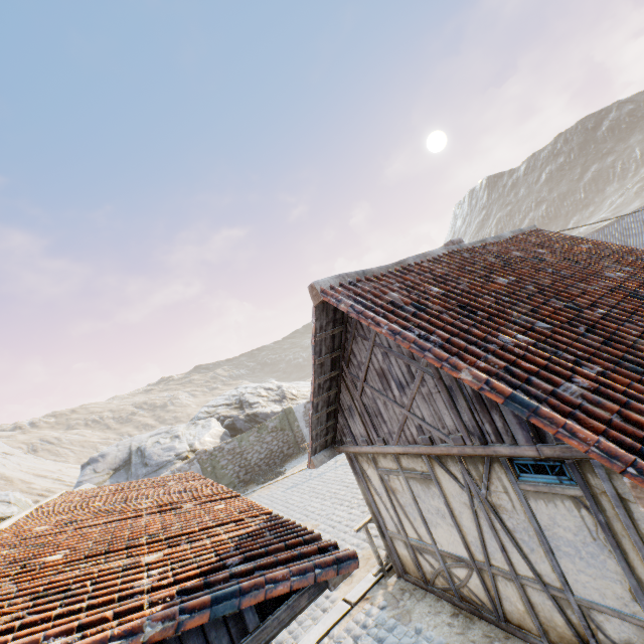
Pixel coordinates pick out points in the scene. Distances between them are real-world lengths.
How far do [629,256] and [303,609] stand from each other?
29.4ft

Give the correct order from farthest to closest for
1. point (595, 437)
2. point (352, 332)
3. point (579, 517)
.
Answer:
1. point (352, 332)
2. point (579, 517)
3. point (595, 437)

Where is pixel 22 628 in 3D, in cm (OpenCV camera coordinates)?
(-230, 235, 247)

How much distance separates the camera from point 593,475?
3.40m

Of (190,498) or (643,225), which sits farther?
(643,225)

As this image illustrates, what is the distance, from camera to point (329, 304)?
5.24 meters

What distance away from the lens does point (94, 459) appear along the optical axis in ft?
73.2

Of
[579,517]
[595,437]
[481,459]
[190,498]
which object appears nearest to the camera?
[595,437]

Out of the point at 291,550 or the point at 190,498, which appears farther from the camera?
the point at 190,498

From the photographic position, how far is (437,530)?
5.65 meters

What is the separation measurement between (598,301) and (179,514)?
7572 millimetres

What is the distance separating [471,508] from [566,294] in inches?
141

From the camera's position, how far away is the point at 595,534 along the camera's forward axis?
355 cm

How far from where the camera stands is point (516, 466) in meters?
4.08

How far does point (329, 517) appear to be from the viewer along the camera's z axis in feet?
36.7

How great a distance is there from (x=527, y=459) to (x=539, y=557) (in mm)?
1439

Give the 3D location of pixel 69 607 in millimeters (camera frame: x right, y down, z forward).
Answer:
(-2069, 2341, 2643)

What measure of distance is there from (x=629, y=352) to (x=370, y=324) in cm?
291

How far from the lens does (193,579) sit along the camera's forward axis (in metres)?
3.01

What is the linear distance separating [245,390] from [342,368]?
31114 millimetres

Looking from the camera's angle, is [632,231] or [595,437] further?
[632,231]

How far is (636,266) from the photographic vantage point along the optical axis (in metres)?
6.43

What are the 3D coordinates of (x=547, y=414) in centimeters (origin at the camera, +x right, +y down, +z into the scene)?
(192, 78, 274)
